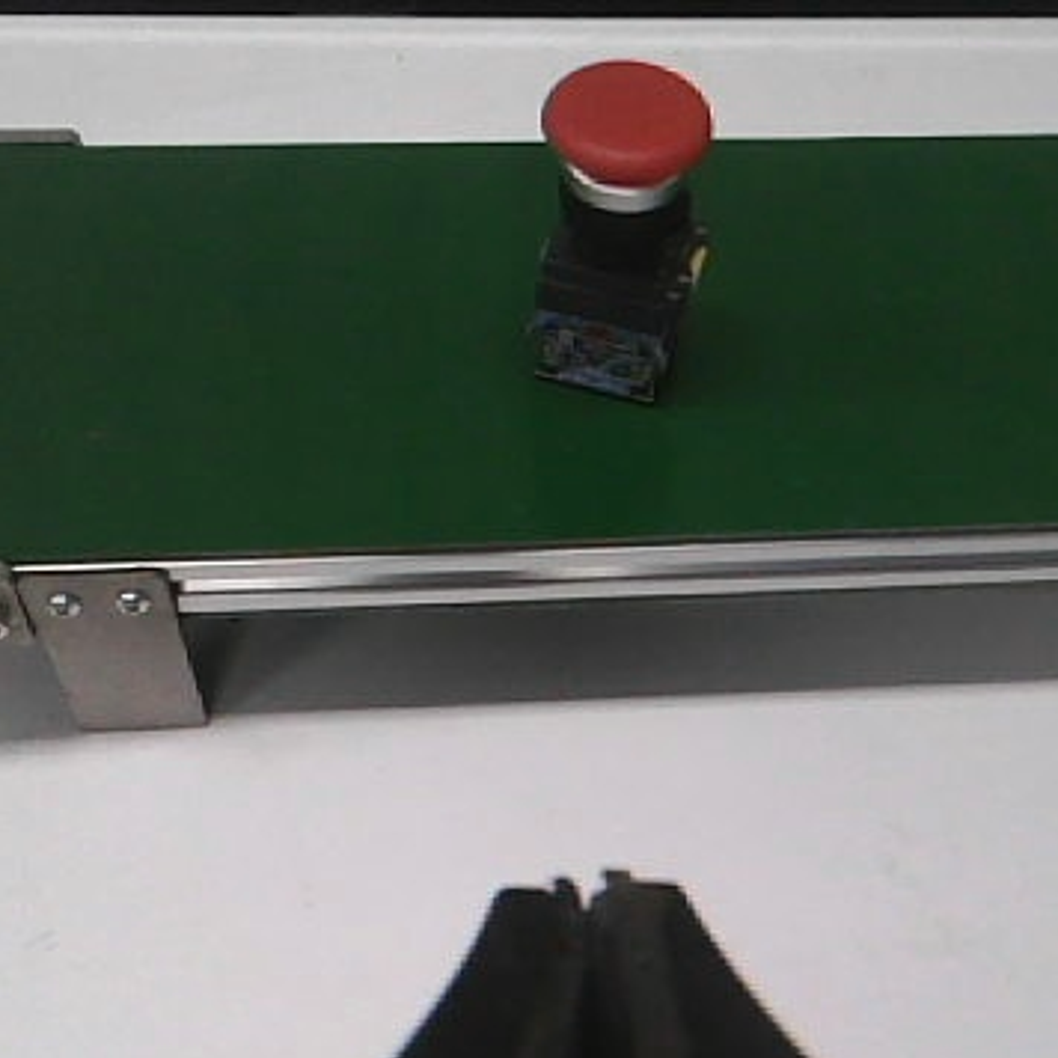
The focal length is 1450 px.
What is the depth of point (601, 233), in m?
0.33
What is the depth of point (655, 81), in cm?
32.7
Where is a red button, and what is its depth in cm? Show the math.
Location: (625, 120)
Edges: (542, 123), (711, 123)
Size in pixels = 711 - 542 = 169 px
Actual size ≈ 3.7 cm
Depth = focal length × actual size / size in pixels = 1450 × 3.7 / 169 = 31.7 cm
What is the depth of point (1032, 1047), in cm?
35.6
